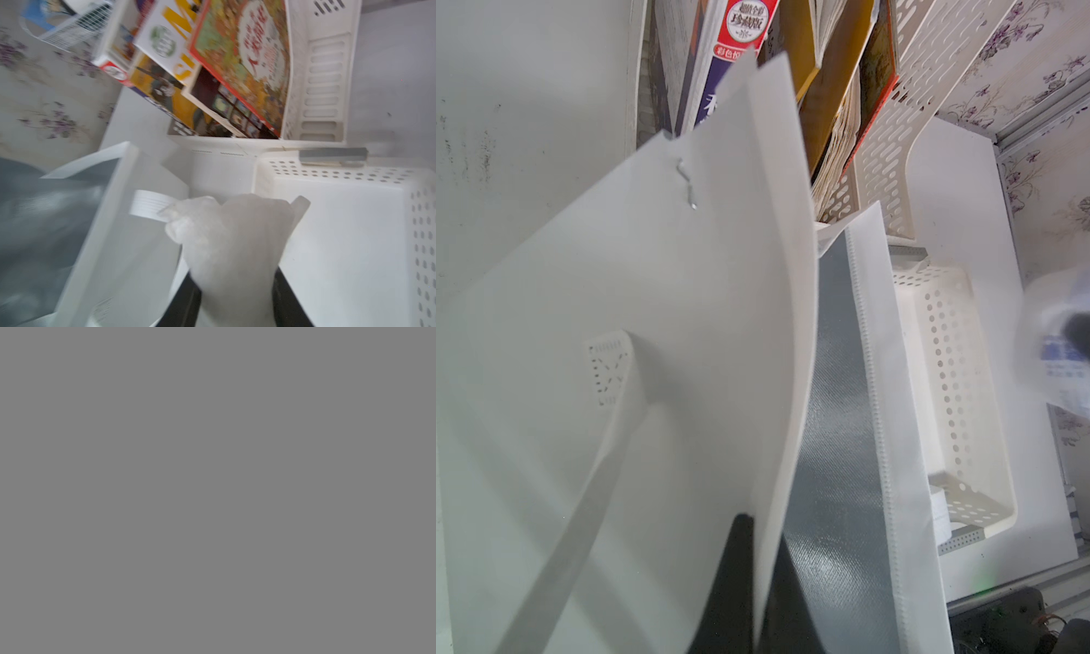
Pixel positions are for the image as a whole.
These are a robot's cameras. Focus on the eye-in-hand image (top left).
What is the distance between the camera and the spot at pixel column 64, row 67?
62.8 cm

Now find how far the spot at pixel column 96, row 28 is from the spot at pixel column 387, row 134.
59.4 cm

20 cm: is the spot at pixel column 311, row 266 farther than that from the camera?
yes

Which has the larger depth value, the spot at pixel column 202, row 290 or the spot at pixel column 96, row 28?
the spot at pixel column 96, row 28

